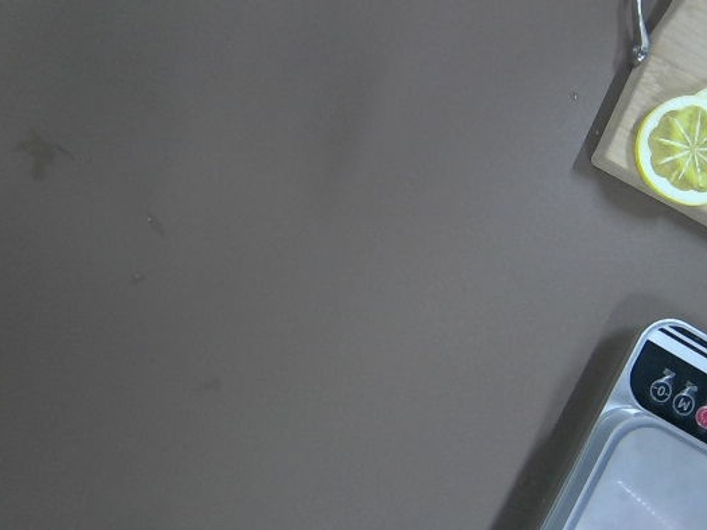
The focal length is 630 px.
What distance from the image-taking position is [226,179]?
13.03 inches

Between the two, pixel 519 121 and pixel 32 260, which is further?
pixel 519 121

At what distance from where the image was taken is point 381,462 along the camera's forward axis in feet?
1.093

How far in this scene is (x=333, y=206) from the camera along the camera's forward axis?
1.101 feet

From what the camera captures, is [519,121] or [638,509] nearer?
[638,509]

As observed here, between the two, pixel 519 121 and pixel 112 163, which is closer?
pixel 112 163

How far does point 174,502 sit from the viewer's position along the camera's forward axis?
32.2cm

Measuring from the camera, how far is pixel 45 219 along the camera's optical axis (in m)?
0.321

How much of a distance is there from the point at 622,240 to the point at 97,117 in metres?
0.291

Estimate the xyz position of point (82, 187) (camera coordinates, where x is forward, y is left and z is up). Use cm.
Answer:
(32.4, 14.0, 4.0)

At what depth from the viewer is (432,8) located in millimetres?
345

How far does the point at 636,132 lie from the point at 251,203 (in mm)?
209

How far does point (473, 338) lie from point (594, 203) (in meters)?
0.102

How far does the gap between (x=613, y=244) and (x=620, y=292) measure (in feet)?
0.090

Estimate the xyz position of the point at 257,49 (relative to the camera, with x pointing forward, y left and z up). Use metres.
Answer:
(0.335, 0.051, 0.115)

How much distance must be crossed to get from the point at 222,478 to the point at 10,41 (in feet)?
0.825

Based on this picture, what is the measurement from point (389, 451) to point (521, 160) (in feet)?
0.571

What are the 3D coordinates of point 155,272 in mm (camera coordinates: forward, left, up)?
(326, 103, -4)

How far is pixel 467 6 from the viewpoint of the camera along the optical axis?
1.138 feet

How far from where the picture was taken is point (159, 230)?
32.7 centimetres

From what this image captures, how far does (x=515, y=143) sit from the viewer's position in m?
0.347
